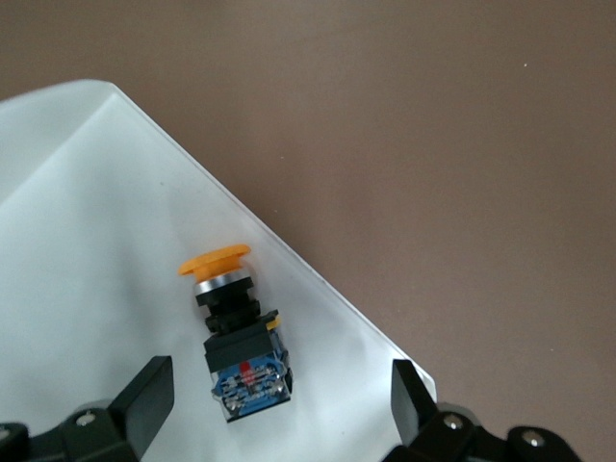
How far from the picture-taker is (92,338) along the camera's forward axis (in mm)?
228

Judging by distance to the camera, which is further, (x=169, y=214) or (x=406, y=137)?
(x=406, y=137)

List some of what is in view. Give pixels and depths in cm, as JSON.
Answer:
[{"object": "button", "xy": [233, 332], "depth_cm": 18.3}]

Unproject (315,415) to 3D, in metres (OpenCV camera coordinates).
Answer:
(0.003, 0.104, 0.211)

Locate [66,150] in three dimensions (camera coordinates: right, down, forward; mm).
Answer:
(-153, -51, 231)

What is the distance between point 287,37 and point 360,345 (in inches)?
15.62

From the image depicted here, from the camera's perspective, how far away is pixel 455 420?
0.104 meters

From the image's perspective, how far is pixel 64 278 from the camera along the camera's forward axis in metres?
0.228

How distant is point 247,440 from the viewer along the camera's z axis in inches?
8.53

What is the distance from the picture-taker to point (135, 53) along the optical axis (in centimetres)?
46.5

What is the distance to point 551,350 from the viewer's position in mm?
395

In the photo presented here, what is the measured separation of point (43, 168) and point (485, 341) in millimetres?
425

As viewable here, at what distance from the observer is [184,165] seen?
0.727 feet

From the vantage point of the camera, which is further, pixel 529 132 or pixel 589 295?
pixel 529 132

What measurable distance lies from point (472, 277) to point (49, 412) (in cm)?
38.8

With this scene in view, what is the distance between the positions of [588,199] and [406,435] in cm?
41.4

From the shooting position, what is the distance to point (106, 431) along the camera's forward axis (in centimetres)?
10.3

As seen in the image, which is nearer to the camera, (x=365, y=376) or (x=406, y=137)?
(x=365, y=376)
